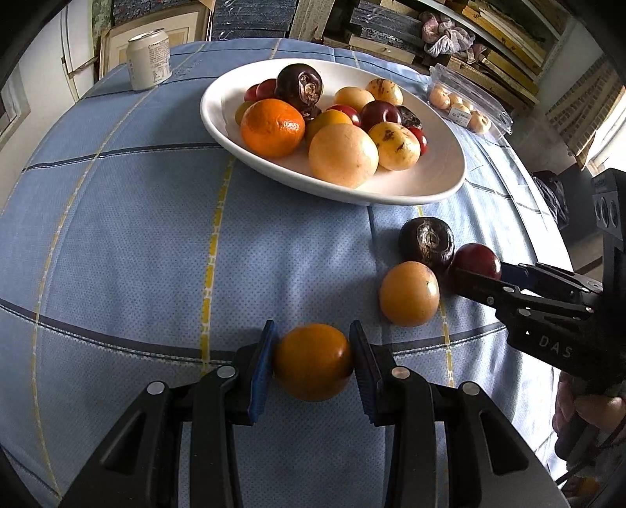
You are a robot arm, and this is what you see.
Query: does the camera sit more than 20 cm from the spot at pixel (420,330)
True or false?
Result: false
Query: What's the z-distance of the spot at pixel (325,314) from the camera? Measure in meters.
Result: 0.137 m
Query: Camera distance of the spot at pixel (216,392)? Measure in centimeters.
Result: 6.6 cm
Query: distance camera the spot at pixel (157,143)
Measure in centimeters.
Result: 16.5 cm
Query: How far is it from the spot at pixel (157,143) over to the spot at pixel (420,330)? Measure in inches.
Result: 10.5 in
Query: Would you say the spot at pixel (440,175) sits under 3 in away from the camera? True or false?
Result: false
